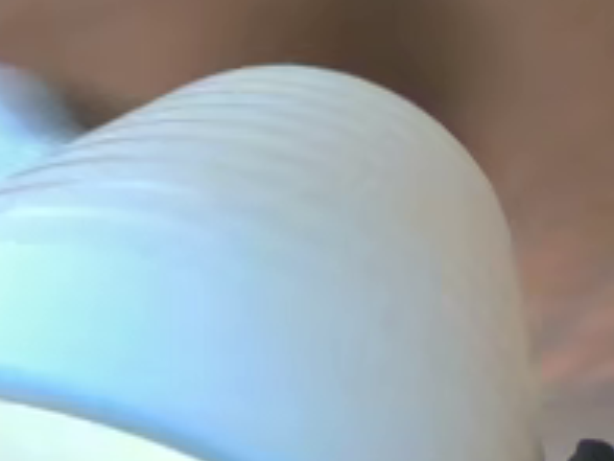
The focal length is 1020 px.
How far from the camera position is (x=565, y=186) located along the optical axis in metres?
0.34

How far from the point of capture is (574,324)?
33.7 centimetres

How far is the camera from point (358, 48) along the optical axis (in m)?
0.37

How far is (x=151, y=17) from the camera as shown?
1.325 ft

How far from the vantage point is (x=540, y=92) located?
1.122 ft

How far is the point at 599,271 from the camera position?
334 mm

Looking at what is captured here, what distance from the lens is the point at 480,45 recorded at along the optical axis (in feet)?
1.15

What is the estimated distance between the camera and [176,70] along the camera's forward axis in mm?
399

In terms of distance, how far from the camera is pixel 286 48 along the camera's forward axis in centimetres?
38.0
